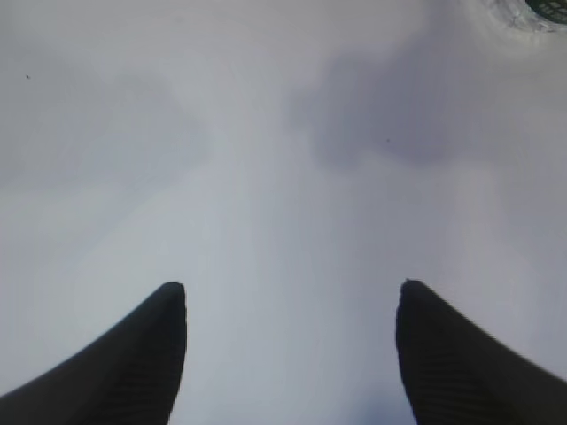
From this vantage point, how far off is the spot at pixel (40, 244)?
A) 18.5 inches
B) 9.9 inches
B)
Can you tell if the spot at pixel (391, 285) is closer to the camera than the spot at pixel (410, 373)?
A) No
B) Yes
A)
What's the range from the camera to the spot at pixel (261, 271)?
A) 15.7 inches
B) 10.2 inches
B)
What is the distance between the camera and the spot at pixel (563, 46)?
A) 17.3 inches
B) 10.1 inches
B)
